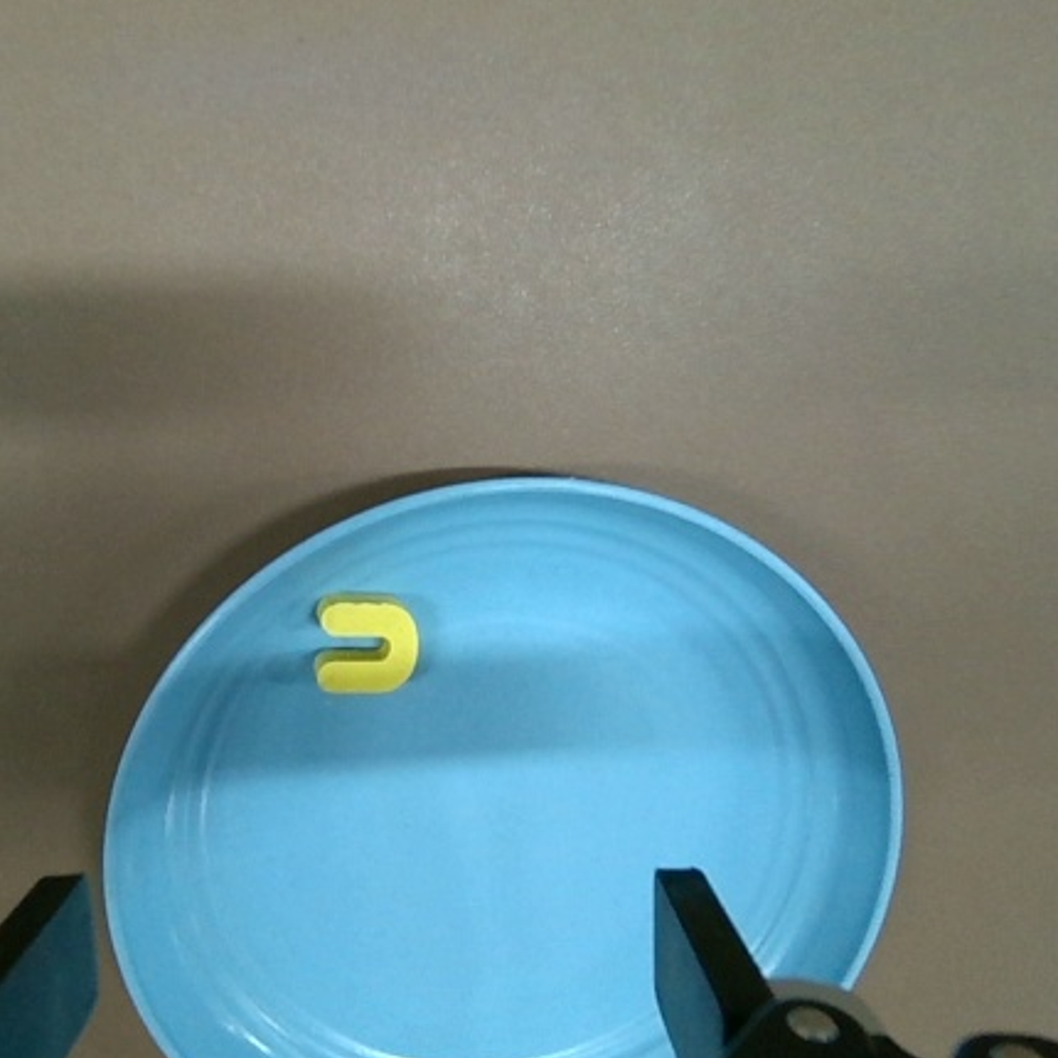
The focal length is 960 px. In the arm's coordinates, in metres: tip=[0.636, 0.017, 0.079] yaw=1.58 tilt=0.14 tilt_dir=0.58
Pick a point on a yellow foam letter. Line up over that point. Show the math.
Yellow foam letter: at (402, 645)
Spot straight below the gripper: (367, 705)
Offset right in the image ≈ 0.009 m
Offset up in the image ≈ 0.018 m
Image right, in the arm's axes = (cos(yaw), sin(yaw)) = (cos(1.58), sin(1.58)) = (-0.009, 1.000)
Image up, in the arm's axes = (-sin(yaw), cos(yaw)) = (-1.000, -0.009)
Move = offset right · image right + offset up · image up = 0.009 · (-0.009, 1.000) + 0.018 · (-1.000, -0.009) = (-0.018, 0.009) m
Target = tip + move = (0.636, 0.017) + (-0.018, 0.009) = (0.618, 0.026) m
Length of the move = √((-0.018)² + 0.009²) = 0.02012 m
Lined up already (within 0.02 m)? 0.02012 ≥ 0.02, so no
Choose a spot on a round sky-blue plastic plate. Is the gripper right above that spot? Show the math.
Round sky-blue plastic plate: at (631, 781)
Spot straight below the gripper: (367, 705)
Offset right in the image ≈ 0.069 m
Offset up in the image ≈ -0.026 m
Image right, in the arm's axes = (cos(yaw), sin(yaw)) = (cos(1.58), sin(1.58)) = (-0.009, 1.000)
Image up, in the arm's axes = (-sin(yaw), cos(yaw)) = (-1.000, -0.009)
Move = offset right · image right + offset up · image up = 0.069 · (-0.009, 1.000) + (-0.026) · (-1.000, -0.009) = (0.025, 0.069) m
Target = tip + move = (0.636, 0.017) + (0.025, 0.069) = (0.661, 0.086) m
Length of the move = √(0.025² + 0.069²) = 0.073 m
Lined up (within 0.02 m)? 0.073 ≥ 0.02, so no
